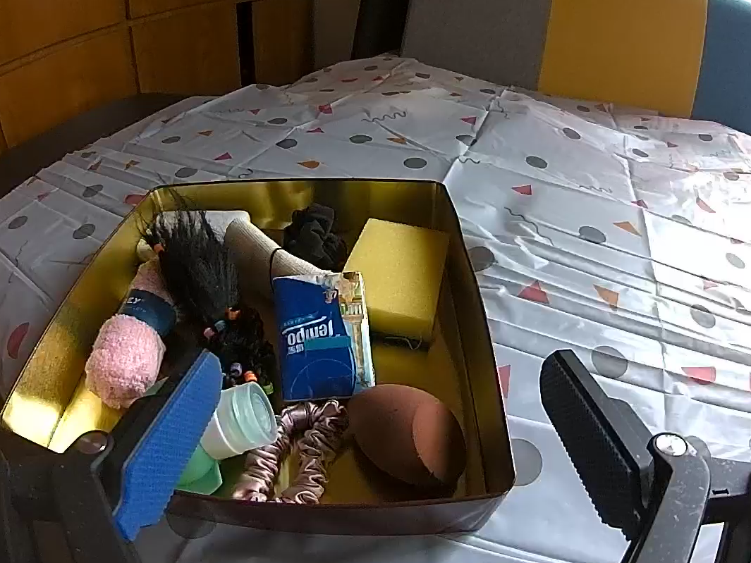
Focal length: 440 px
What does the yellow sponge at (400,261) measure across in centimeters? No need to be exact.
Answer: approximately 7 cm
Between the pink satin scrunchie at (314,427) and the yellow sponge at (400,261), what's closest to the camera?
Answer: the pink satin scrunchie
